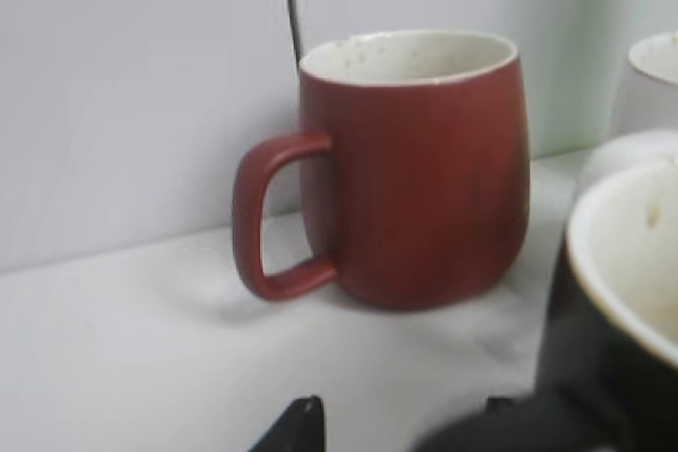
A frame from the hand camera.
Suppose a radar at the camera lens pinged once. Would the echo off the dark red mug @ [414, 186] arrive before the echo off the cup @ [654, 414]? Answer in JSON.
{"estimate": "no"}
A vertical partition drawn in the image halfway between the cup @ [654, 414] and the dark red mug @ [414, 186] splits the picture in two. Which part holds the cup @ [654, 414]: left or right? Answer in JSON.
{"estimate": "right"}
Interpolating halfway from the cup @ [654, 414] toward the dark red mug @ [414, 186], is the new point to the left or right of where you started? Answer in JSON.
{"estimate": "left"}
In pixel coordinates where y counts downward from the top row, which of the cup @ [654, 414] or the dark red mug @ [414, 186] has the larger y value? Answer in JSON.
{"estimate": "the cup"}
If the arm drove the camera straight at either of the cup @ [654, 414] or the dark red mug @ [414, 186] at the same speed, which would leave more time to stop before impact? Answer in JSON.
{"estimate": "the dark red mug"}
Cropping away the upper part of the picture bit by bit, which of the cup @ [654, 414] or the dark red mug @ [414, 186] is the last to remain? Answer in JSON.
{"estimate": "the cup"}
